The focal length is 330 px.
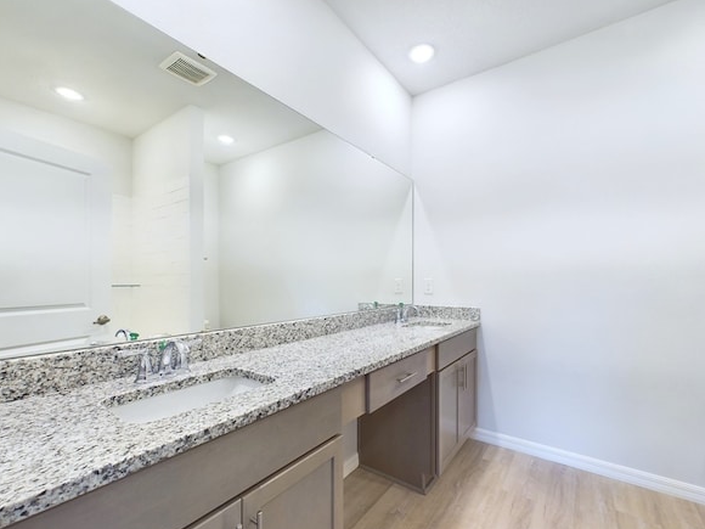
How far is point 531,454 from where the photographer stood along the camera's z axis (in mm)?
2080

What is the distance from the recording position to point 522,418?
2138 millimetres

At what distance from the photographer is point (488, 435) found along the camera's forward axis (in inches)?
88.8

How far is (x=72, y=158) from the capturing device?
1.00 meters

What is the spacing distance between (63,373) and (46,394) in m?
0.06

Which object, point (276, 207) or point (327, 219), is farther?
point (327, 219)

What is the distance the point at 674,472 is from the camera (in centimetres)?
167

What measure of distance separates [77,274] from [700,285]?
2717mm

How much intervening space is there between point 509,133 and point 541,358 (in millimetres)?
1536

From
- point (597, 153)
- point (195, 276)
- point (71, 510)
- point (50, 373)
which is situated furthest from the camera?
point (597, 153)

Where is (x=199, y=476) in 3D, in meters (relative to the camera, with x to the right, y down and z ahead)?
(-0.32, 0.44, 0.69)

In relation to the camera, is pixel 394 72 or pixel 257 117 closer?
pixel 257 117

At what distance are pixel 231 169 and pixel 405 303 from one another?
1.63m

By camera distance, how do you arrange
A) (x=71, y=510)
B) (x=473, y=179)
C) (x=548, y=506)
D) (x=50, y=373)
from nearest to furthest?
(x=71, y=510) → (x=50, y=373) → (x=548, y=506) → (x=473, y=179)

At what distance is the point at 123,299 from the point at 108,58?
0.76m

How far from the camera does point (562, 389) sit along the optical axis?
1997 mm

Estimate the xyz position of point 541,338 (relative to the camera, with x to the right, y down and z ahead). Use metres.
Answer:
(1.24, 0.49, 2.08)

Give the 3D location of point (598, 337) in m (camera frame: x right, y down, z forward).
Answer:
(1.48, 0.44, 1.89)

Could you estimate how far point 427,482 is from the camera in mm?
1752

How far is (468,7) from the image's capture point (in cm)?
183

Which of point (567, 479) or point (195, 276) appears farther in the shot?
point (567, 479)

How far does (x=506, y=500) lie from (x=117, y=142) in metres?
2.34

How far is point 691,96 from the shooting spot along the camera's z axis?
5.52 feet
